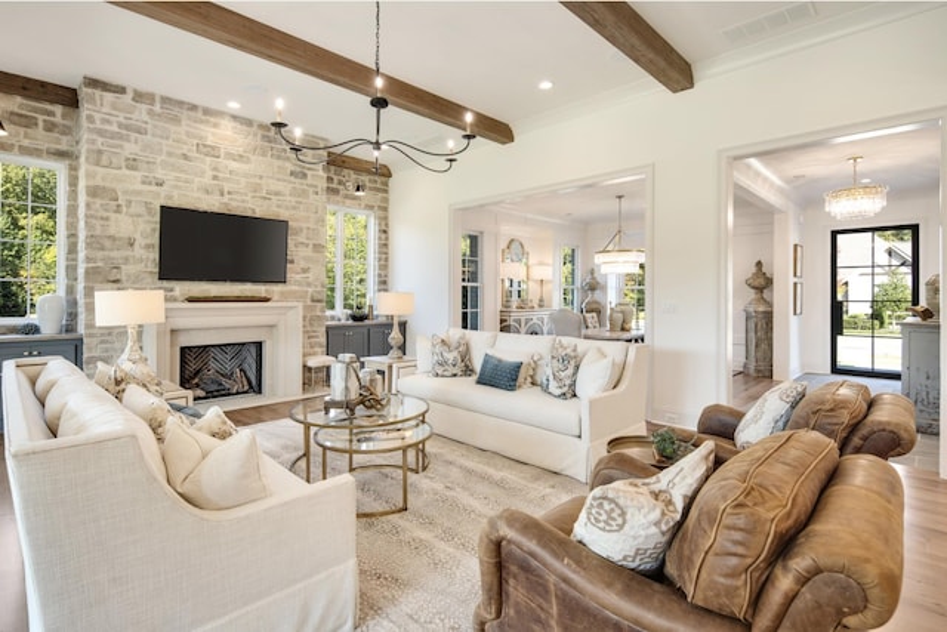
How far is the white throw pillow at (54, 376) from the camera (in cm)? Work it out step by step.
Edges: (35, 394), (76, 366)
Actual size ≈ 25.7 cm
Apparent size = √((76 - 35)² + (394 - 366)²) = 50 px
Focal length ≈ 490 px
Distance from the camera = focal length · actual size / apparent size = 490 · 25.7 / 50 = 251.9 cm
